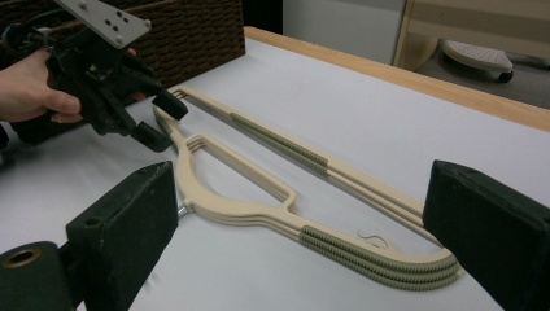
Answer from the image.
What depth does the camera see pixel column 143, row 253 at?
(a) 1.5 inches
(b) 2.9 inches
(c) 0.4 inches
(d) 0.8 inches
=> b
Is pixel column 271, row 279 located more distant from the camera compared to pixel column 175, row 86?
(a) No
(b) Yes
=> a
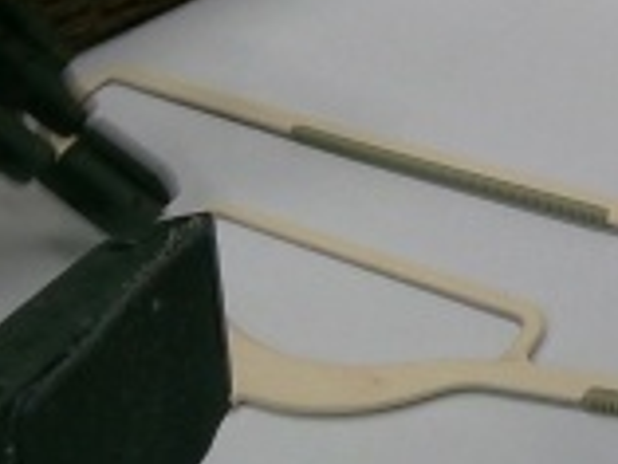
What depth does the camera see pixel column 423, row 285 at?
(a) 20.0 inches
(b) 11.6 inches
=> b
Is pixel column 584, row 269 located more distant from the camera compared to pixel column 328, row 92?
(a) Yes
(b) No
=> b
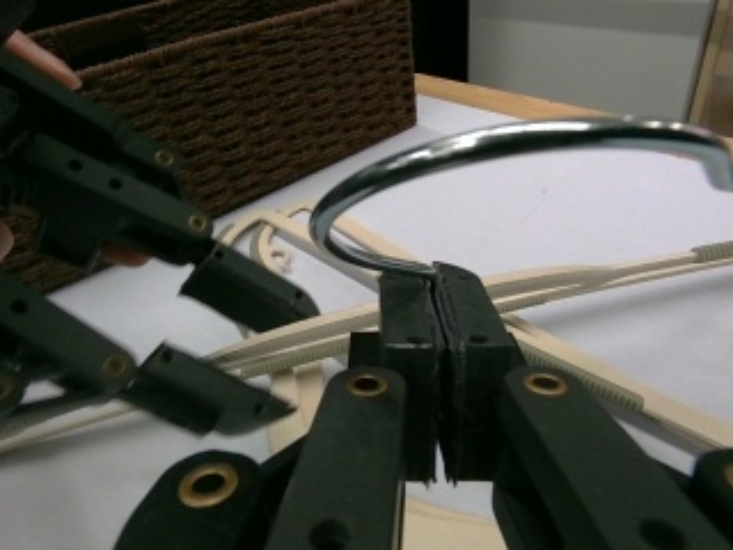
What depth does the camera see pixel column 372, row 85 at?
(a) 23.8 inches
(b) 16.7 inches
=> b
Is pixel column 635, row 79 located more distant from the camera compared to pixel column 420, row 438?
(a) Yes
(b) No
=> a
